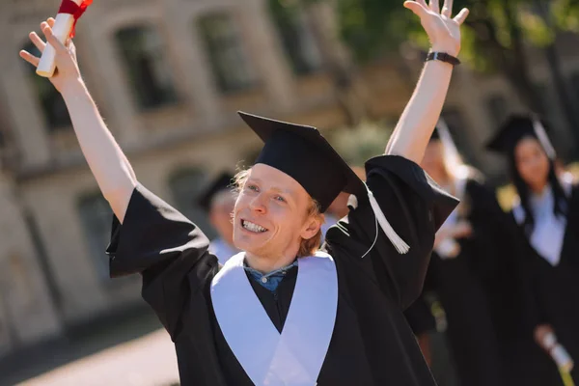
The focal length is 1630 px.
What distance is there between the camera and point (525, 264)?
10.7m

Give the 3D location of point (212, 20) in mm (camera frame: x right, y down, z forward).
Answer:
(-2171, -4874, 46109)

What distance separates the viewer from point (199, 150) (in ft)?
147

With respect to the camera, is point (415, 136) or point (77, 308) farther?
point (77, 308)

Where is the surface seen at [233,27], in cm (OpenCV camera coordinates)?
(-161, -472, 4645)

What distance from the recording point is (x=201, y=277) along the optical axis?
19.4 ft

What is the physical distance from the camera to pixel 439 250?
34.0ft

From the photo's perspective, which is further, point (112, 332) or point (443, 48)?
point (112, 332)

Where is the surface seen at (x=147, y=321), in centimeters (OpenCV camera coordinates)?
(-294, 266, 3362)

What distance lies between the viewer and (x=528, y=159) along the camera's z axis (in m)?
10.5

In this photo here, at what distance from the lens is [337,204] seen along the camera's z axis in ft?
34.5

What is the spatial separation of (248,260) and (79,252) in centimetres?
3508

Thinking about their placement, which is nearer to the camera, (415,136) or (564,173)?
(415,136)

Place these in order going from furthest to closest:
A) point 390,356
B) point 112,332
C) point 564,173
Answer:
point 112,332 → point 564,173 → point 390,356

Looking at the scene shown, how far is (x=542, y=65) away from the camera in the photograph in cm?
5643

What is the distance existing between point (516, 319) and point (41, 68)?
227 inches

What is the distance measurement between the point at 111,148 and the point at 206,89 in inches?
1558

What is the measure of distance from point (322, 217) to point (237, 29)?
4051 cm

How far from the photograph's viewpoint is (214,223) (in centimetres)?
1176

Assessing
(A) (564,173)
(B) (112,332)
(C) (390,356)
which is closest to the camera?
(C) (390,356)

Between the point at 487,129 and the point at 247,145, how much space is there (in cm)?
1046

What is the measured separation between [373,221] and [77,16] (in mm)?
1331

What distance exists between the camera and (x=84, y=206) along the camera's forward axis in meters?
41.6
